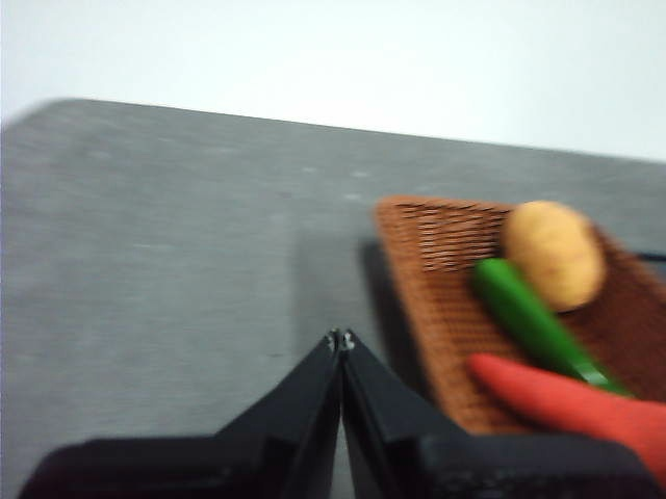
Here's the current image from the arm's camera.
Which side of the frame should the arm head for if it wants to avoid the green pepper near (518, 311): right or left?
Left.
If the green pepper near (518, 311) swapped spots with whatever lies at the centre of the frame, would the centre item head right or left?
Right.
